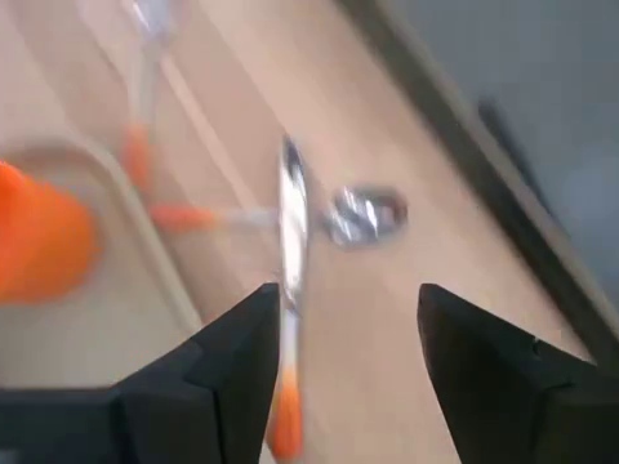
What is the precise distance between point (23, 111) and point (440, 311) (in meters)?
0.37

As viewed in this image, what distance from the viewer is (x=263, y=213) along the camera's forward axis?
32.4 centimetres

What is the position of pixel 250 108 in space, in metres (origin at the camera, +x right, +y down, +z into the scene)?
(-0.047, -0.099, 0.336)

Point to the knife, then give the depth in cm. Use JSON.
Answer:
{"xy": [292, 221], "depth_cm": 32.2}

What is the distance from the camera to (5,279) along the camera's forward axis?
0.22 meters

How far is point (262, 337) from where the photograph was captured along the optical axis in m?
0.08

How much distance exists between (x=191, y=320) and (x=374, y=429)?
156mm

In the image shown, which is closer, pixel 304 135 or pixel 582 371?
pixel 582 371

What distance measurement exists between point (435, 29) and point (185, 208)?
25.2cm

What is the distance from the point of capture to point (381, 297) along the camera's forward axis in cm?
31.6

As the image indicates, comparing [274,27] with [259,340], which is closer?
[259,340]

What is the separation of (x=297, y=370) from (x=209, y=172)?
0.545ft

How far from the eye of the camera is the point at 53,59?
34.0 centimetres

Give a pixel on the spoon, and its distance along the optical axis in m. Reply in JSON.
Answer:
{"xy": [365, 214], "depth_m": 0.325}

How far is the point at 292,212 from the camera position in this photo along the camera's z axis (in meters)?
0.32

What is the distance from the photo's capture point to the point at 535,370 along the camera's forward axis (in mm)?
62

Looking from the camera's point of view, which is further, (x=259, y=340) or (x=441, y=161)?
(x=441, y=161)

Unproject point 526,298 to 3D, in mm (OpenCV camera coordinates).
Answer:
(167, 51, 316)

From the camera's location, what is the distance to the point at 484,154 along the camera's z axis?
32.4 cm
